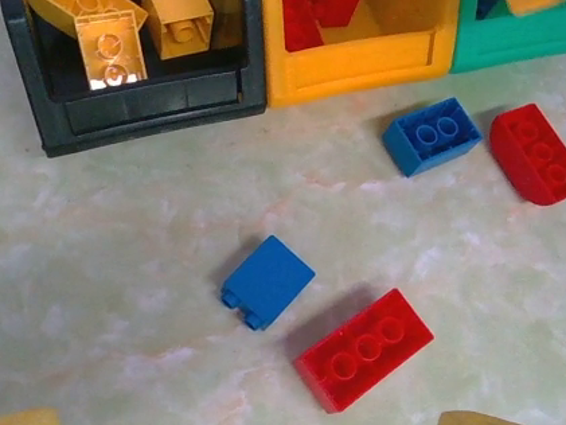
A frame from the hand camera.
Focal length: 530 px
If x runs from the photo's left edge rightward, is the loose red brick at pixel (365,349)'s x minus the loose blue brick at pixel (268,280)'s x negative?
no
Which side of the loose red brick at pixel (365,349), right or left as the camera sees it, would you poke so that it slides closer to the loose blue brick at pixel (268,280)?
right
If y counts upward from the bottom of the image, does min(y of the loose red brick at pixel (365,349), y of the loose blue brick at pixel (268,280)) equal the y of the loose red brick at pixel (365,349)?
yes
